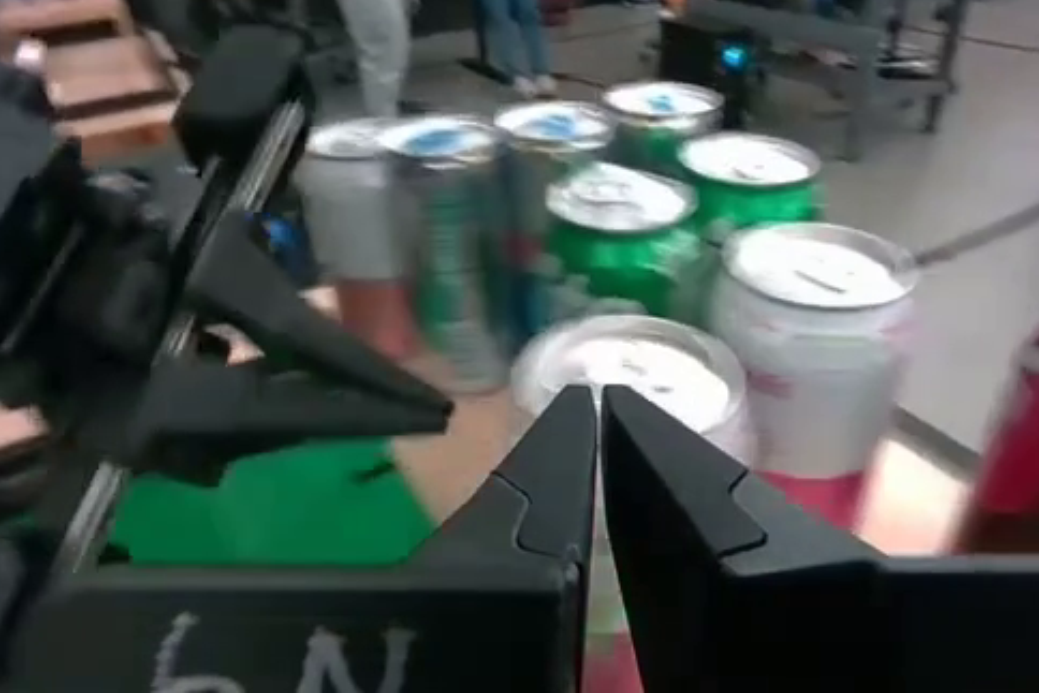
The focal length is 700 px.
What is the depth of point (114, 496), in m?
0.182
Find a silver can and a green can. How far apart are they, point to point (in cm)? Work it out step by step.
Silver can: pixel (666, 112), depth ≈ 32.8 cm
Green can: pixel (619, 241), depth ≈ 25.5 cm
Difference across the image ≈ 7.3 cm
Depth difference = 32.8 - 25.5 = 7.3 cm
Distance = sqrt(difference across the image^2 + depth difference^2) = sqrt(7.3^2 + 7.3^2) = 10.3 cm
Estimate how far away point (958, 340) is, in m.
1.926
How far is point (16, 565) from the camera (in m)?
0.156
